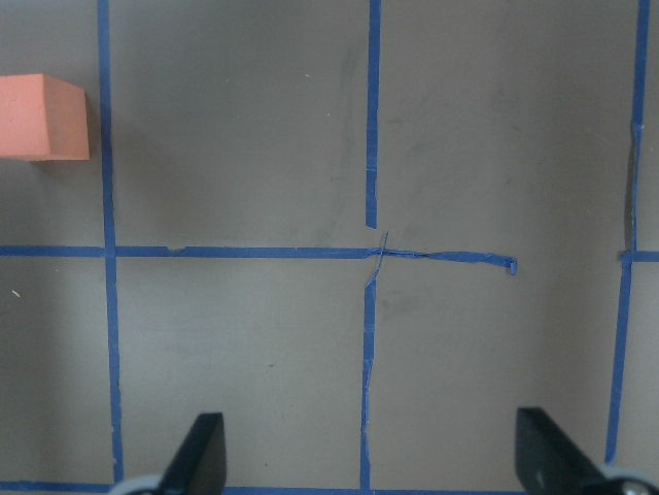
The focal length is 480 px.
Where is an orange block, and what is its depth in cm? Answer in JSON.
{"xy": [42, 107], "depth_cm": 37.4}
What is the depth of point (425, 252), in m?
0.444
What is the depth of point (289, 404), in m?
0.463
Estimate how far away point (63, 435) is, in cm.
47.0
